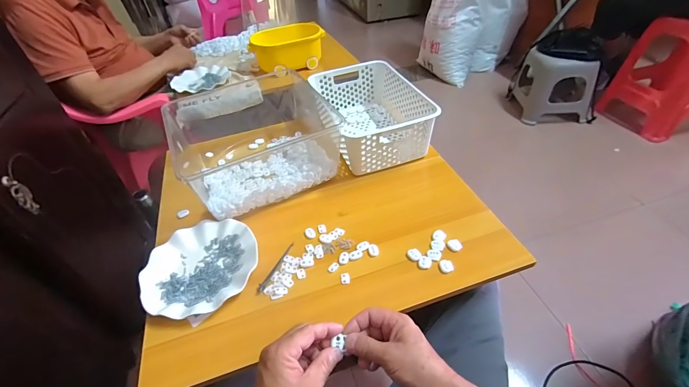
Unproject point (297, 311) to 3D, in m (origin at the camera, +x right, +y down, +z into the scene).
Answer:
(-0.070, 0.174, 0.498)

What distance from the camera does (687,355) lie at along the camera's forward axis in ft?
2.103

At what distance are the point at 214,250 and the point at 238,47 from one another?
0.979 meters

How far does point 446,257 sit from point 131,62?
1155 millimetres

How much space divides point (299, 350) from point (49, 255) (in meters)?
0.660

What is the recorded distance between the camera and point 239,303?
1.691 ft

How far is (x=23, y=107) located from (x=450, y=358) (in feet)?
3.195

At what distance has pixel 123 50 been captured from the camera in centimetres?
109.4

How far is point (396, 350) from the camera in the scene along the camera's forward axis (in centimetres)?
37.3

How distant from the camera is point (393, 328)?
404 mm

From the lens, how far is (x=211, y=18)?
2208 mm

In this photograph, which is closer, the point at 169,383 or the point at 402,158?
the point at 169,383

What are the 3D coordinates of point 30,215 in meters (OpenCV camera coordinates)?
(-0.619, 0.044, 0.661)

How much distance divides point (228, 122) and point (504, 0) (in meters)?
1.768

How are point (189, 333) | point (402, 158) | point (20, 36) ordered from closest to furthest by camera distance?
1. point (189, 333)
2. point (402, 158)
3. point (20, 36)

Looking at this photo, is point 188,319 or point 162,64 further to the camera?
point 162,64

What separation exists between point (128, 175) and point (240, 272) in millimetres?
980

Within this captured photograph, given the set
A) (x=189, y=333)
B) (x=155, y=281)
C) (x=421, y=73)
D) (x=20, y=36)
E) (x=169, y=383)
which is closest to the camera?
(x=169, y=383)

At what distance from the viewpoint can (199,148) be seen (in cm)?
78.8

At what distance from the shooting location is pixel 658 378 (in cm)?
77.5

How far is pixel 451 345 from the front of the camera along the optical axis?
0.523 meters

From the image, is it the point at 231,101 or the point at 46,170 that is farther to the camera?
the point at 231,101

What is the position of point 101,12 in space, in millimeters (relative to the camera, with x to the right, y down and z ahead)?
(-795, -592, 1098)
